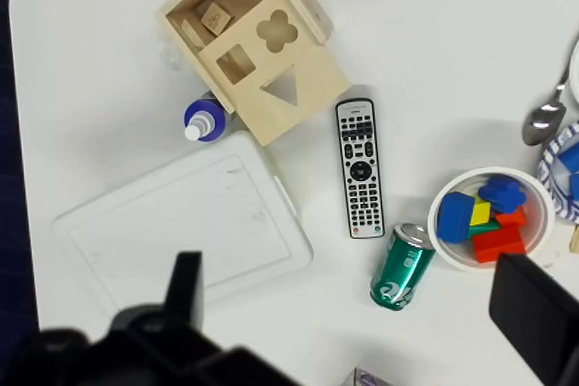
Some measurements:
Side to side, the width of the green can is about 6 centimeters.
The object referred to as the green can is roughly 13 centimeters long.
The camera is separated from the green can by 76 centimeters.
The remote appears at a camera distance of 77 centimeters.
